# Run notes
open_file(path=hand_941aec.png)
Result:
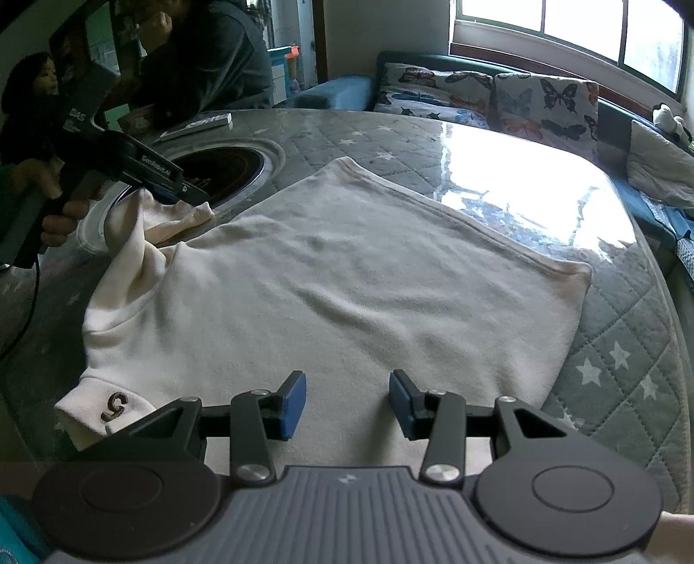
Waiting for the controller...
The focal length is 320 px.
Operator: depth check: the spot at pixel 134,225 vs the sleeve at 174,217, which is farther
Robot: The sleeve at 174,217
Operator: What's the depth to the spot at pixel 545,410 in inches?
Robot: Approx. 6.2 inches
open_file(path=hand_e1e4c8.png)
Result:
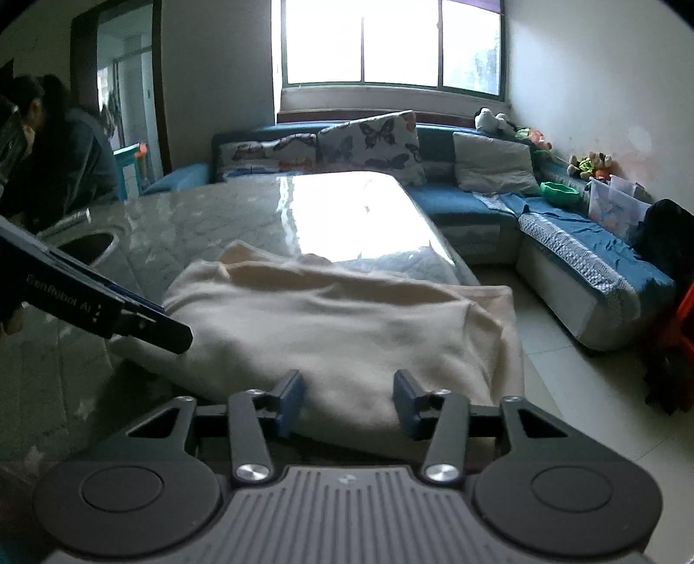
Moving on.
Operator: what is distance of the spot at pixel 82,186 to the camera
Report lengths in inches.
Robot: Approx. 27.1 inches
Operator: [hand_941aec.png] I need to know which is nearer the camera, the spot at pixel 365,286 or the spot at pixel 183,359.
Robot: The spot at pixel 183,359
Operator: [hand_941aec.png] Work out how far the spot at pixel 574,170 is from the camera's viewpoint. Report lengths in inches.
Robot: Approx. 15.2 inches
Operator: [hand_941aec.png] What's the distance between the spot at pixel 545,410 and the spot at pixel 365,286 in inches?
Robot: Approx. 5.7 inches
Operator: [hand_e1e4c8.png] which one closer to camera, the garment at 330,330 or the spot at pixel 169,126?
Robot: The garment at 330,330
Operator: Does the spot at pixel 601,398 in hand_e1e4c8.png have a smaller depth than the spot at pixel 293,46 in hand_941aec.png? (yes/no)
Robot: Yes
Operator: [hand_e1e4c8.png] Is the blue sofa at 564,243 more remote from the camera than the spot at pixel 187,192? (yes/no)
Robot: Yes
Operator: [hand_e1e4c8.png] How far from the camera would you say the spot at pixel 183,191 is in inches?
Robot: Approx. 25.0 inches
